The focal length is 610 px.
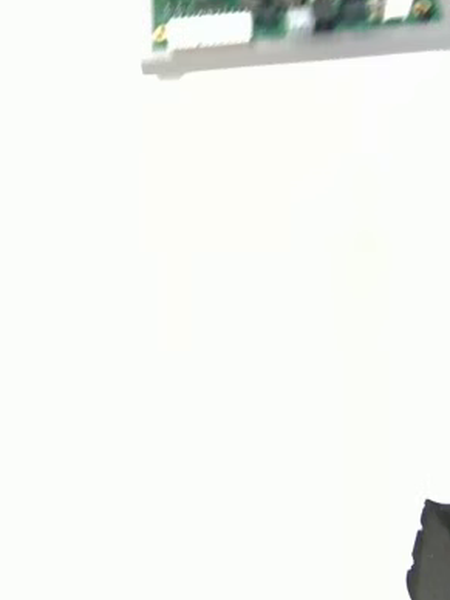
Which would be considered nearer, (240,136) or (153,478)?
(153,478)

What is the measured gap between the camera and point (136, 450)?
16.38 inches

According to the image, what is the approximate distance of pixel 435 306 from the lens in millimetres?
448

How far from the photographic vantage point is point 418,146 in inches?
19.48

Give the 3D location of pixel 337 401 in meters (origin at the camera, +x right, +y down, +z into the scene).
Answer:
(0.075, 0.068, 0.426)

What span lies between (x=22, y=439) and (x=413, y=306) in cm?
29.1

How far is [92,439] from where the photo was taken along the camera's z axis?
0.42m

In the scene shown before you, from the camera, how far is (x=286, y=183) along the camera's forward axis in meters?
0.48

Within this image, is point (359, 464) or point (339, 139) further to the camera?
point (339, 139)

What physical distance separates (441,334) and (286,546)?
0.18m

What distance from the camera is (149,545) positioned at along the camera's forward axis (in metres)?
0.40

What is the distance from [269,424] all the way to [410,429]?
0.09 m

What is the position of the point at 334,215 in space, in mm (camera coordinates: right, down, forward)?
(84, -66, 475)

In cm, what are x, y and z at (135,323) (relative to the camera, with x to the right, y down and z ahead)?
(-6.6, 1.7, 44.7)

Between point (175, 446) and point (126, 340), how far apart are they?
0.08m

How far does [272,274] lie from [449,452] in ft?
0.54

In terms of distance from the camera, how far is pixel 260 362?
436mm

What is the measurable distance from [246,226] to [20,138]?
0.705 feet

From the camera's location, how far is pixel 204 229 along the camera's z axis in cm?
47.3

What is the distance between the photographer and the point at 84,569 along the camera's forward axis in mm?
391
